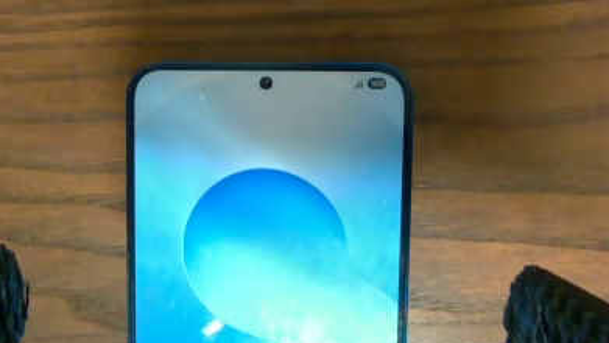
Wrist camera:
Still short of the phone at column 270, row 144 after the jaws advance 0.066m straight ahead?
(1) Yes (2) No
2
